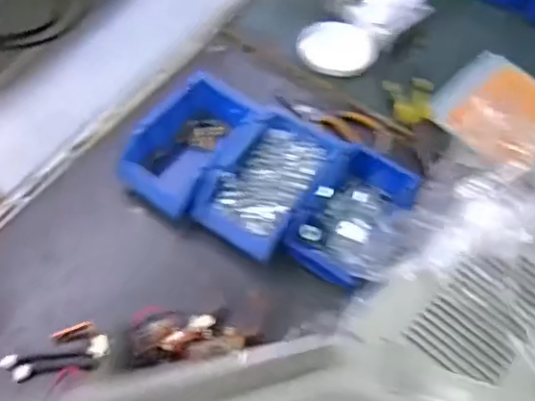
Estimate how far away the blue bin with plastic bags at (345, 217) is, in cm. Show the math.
Endpoints: (387, 158), (313, 273)
True size ≈ 17.2 cm
Size in pixels = √((387 - 313)² + (273 - 158)²) = 137 px
Focal length ≈ 640 px
Depth = focal length × true size / size in pixels = 640 × 17.2 / 137 = 80.4 cm
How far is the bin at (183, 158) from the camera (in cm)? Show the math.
Endpoints: (224, 83), (141, 199)
True size ≈ 18.8 cm
Size in pixels = √((224 - 141)² + (199 - 83)²) = 143 px
Depth = focal length × true size / size in pixels = 640 × 18.8 / 143 = 84.1 cm
